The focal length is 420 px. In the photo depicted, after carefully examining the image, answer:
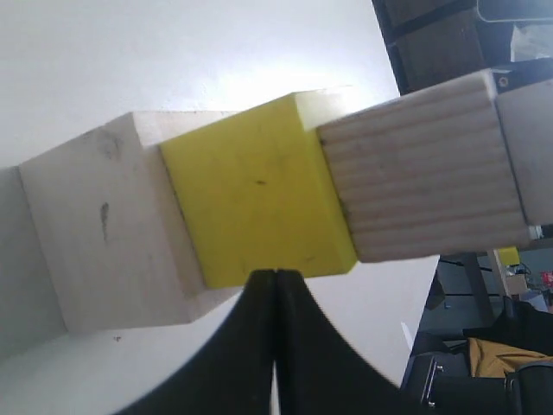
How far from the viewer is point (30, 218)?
0.195m

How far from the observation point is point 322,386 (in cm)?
6.5

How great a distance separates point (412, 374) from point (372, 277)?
141 mm

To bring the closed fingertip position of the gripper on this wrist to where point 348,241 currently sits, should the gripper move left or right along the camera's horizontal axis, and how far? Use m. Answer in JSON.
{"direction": "right", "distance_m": 0.023}

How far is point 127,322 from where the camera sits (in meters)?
0.185

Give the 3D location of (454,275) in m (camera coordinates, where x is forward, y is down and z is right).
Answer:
(2.379, 0.483, 0.994)

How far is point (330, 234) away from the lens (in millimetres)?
142

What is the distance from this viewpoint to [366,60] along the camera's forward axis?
2.404 feet

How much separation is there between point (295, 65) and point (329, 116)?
0.350m

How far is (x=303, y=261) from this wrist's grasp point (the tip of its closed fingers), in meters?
0.033

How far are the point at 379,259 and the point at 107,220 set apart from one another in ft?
0.347

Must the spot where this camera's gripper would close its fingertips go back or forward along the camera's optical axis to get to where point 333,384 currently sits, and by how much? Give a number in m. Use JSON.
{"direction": "back", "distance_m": 0.054}

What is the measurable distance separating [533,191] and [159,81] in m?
0.236

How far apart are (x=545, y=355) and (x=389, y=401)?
1.569 metres

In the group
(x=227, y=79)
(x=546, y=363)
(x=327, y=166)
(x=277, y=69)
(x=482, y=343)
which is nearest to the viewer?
(x=327, y=166)

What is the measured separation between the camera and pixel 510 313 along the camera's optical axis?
4.820ft

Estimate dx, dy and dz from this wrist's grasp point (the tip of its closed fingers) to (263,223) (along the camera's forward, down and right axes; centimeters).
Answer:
(3.3, -1.9, -0.6)

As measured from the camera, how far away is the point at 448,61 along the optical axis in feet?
11.077

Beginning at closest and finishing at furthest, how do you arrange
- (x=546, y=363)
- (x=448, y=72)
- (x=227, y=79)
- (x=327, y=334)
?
1. (x=327, y=334)
2. (x=227, y=79)
3. (x=546, y=363)
4. (x=448, y=72)

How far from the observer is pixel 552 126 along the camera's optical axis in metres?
0.116

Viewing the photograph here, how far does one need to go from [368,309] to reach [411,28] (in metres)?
2.822

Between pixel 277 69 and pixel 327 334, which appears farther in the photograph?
pixel 277 69

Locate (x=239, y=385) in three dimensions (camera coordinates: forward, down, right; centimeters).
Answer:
(6.5, 3.0, -0.5)

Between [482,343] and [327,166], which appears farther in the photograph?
[482,343]

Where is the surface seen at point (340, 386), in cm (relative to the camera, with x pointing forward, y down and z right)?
(6.5, 3.0, 1.0)

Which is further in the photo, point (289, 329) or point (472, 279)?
point (472, 279)

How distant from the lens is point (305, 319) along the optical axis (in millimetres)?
88
